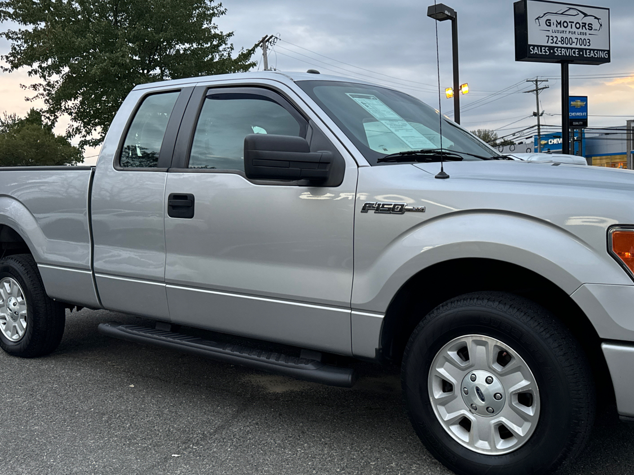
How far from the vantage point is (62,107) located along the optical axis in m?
21.7

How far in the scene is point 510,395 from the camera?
2.86m

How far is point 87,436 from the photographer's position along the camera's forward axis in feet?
12.5

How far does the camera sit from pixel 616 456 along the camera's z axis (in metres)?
3.24

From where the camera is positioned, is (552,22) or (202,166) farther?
(552,22)

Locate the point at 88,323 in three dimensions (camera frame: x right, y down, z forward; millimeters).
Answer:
(-2231, 852, 6959)

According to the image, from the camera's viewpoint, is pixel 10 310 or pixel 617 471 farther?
pixel 10 310

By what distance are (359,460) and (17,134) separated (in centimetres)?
6827

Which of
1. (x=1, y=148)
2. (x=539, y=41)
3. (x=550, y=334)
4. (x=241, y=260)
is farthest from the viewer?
(x=1, y=148)

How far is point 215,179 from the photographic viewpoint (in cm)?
396

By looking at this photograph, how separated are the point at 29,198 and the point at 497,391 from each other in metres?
3.81

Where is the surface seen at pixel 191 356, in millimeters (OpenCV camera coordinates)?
(-978, 938, 5511)

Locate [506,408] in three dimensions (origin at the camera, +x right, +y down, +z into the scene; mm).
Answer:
(803, 726, 2885)

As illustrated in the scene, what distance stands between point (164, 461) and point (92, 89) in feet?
61.4

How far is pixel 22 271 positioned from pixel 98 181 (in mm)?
1174

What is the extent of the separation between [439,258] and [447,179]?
1.21 feet

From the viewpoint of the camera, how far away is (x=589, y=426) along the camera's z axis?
8.89 ft

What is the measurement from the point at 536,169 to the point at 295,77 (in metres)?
1.47

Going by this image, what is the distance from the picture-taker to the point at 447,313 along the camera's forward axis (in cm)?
301

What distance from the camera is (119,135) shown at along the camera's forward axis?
4.73 meters

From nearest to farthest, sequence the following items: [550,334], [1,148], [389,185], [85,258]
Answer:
[550,334], [389,185], [85,258], [1,148]

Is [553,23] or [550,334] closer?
[550,334]

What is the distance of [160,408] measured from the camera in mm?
4253
